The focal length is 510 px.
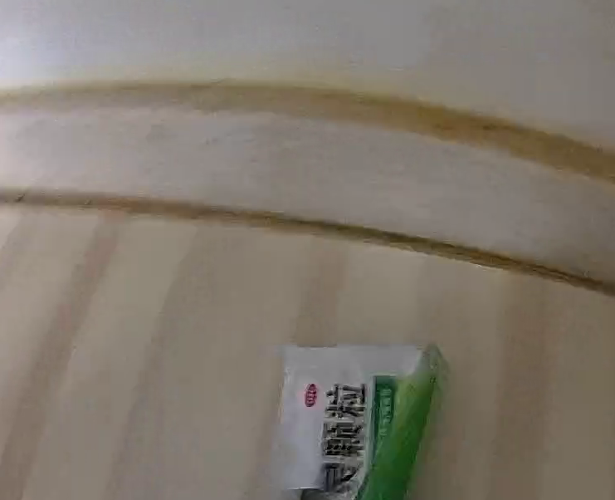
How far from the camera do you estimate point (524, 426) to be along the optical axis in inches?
5.33

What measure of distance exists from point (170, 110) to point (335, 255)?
0.239 ft

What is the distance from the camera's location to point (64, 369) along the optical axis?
0.503 feet

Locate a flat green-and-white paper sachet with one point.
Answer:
[359, 444]

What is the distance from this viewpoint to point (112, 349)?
157mm

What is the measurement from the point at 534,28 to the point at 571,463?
12.1 centimetres

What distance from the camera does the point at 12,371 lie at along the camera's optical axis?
15.4cm

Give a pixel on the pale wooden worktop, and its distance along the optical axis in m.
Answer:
(102,394), 0.148 m

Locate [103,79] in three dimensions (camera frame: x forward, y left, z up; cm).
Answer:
(15.1, 6.5, 5.8)

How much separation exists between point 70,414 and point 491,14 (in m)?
0.162

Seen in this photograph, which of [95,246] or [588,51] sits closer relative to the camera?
[588,51]

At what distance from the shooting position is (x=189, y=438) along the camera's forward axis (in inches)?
5.47

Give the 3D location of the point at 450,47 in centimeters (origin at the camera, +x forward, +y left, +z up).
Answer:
(12.0, -3.4, 5.3)

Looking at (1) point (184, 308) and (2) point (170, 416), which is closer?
(2) point (170, 416)

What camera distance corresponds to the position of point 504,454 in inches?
5.15

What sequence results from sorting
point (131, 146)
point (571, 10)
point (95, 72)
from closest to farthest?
1. point (571, 10)
2. point (95, 72)
3. point (131, 146)

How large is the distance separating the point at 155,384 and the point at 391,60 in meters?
0.114

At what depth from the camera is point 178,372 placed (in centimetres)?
15.1

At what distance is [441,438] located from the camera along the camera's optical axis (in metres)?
0.134
